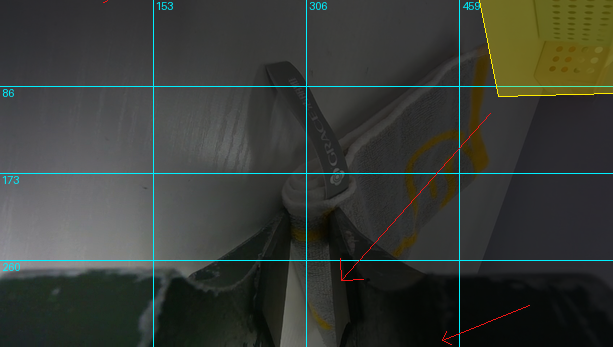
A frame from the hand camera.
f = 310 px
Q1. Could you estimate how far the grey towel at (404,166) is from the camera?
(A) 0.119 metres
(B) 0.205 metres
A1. B

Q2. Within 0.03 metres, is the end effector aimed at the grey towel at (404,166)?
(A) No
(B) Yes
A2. A

